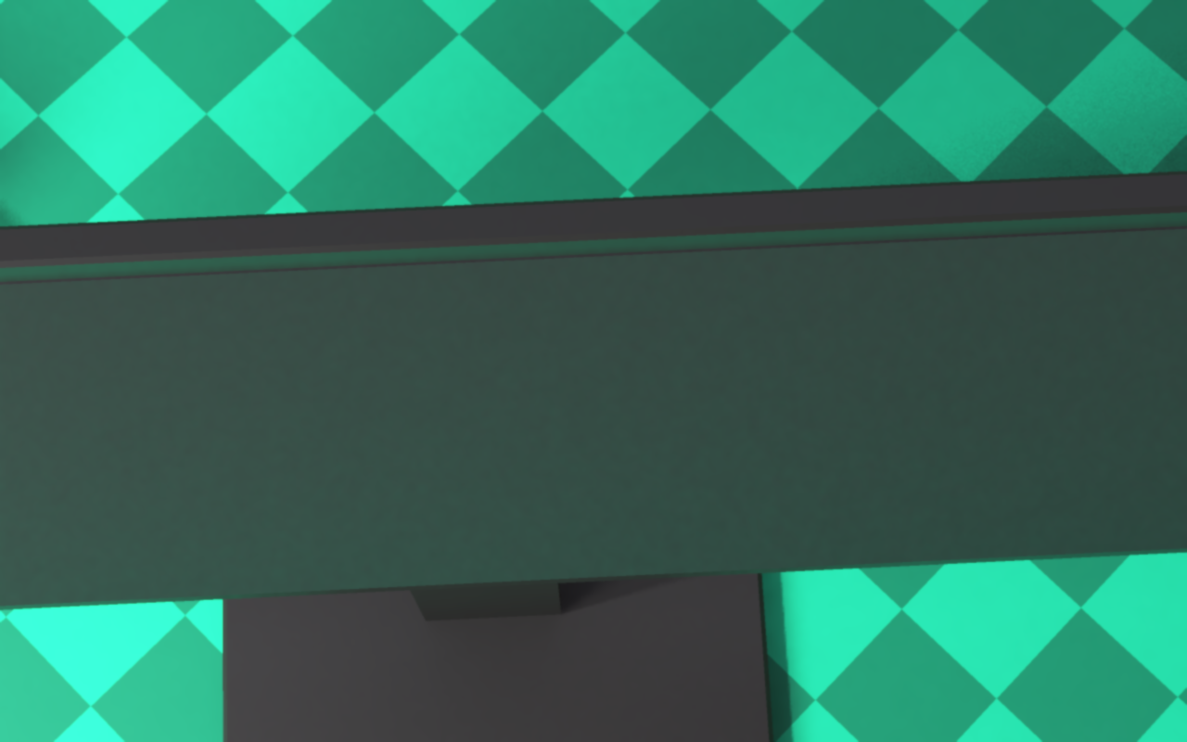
Q: How far is the spot at pixel 266,598 from me, looking through this camera? (Unit: mm) No need to be exact.
A: 873 mm
Q: I'd like the distance from the camera to the spot at pixel 62,368. (Unit: mm) No need to be exact.
A: 454 mm
Q: How far off is the spot at pixel 266,598 from the spot at pixel 62,368? (Unit: mm) No need to be exact.
A: 429 mm
Q: does the spot at pixel 389,441 exceed 300 mm in distance from the camera
Reply YES or NO.
A: YES
Q: Estimate how far the spot at pixel 350,213 lies from the spot at pixel 389,441 in the physical scene. (Unit: mm) No need to be exact.
A: 146 mm
